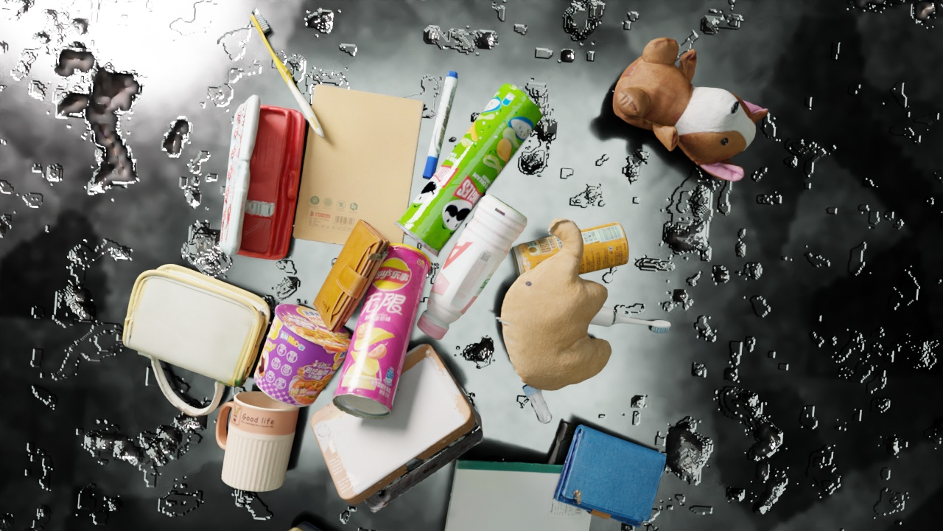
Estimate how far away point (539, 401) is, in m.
0.895
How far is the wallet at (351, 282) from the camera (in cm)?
85.0
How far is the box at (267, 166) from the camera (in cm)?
85.6
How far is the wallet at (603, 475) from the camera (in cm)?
89.4
